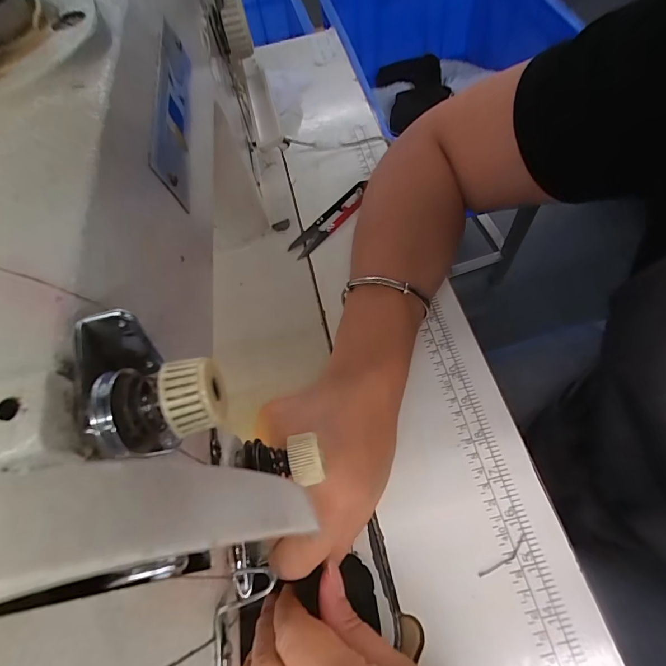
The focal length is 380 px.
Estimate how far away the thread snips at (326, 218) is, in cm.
36.6
